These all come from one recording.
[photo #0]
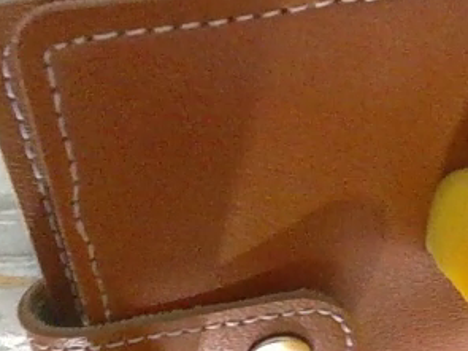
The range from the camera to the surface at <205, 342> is 3 in.
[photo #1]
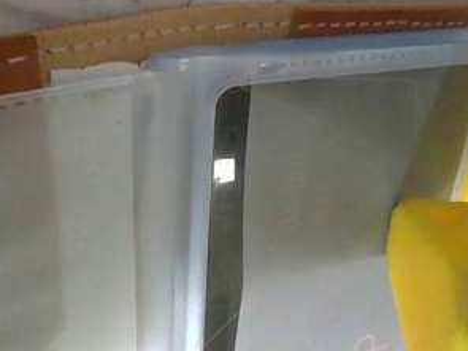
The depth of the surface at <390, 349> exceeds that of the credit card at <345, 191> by 1 in.
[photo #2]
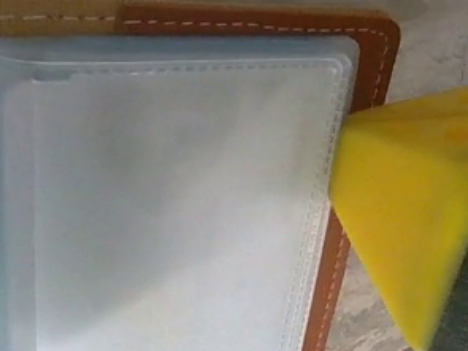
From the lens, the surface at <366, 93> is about 5 in away.
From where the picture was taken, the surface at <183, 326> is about 5 in away.
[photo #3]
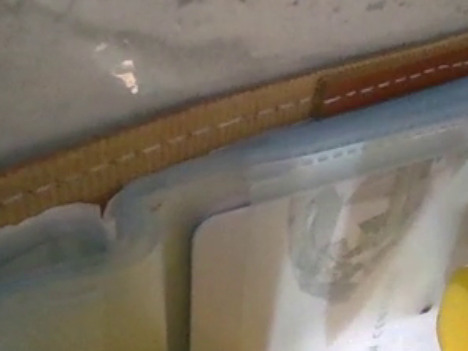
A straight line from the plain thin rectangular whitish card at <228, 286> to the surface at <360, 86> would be 1 in long.
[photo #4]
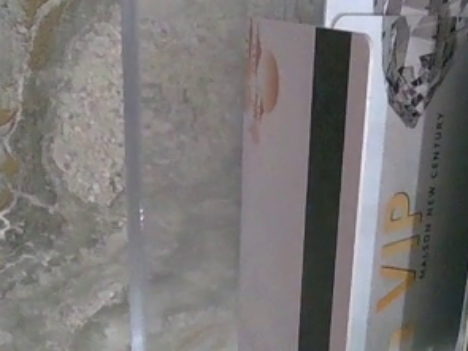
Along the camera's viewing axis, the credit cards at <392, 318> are 5 in out.
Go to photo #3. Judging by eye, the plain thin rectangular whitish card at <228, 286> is 3 in from the camera.
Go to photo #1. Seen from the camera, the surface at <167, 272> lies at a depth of 4 in.
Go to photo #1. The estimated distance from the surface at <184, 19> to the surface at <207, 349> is 2 in.
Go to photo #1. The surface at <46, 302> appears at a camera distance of 4 in.
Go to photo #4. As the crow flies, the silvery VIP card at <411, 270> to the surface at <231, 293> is 3 in.
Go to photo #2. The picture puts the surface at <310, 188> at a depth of 5 in.
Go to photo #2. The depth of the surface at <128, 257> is 4 in.
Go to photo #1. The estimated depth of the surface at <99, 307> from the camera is 4 in.
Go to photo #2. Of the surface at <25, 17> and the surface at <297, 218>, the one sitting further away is the surface at <297, 218>.
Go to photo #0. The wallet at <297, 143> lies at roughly 3 in from the camera.
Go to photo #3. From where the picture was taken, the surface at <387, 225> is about 3 in away.
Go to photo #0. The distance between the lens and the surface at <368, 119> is 3 in.
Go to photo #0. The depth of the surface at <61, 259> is 3 in.
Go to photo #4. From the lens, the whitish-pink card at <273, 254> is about 6 in away.
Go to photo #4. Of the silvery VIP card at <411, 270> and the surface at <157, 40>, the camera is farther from the surface at <157, 40>.
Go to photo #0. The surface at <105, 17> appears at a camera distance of 3 in.
